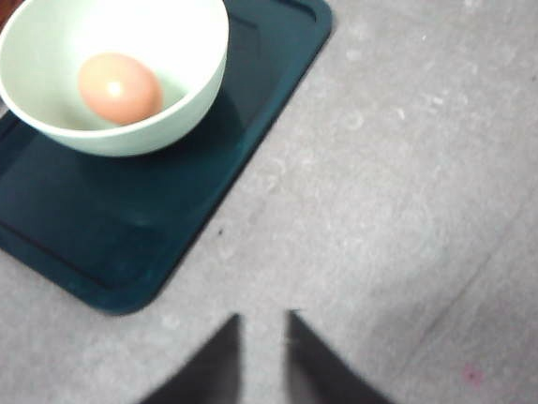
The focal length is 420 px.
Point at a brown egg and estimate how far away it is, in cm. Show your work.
Location: (120, 89)
Edge pixels: (83, 99), (153, 76)
Span in pixels = √((153 − 83)² + (99 − 76)²) = 74 px
Actual span ≈ 4.4 cm
Distance from the camera = focal length × actual span ÷ span in pixels = 420 × 4.4 ÷ 74 = 25.0 cm
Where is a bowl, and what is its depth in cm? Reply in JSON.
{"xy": [176, 37], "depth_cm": 28.4}
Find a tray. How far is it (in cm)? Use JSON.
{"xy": [106, 227], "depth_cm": 25.9}
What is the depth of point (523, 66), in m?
0.29
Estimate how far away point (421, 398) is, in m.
0.22
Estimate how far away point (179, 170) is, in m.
0.27
